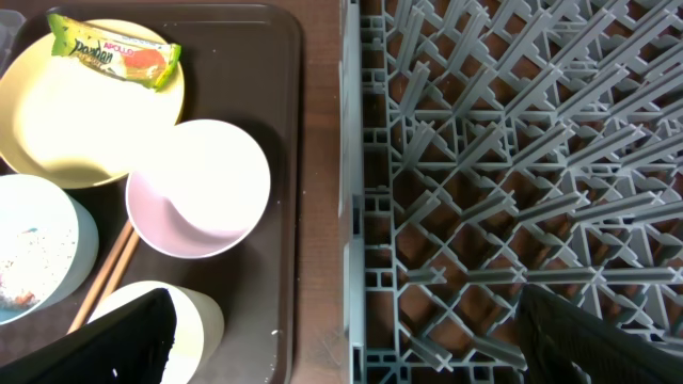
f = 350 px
How far left/right must the TCP travel to sit in line with the chopstick seen at (122,240) (m)? Format: JSON Use signs: + is left. -> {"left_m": 0.20}
Is the gripper going to be short of the chopstick seen at (122,240) even after moving 0.37 m in the direction it points? Format: JSON -> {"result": false}
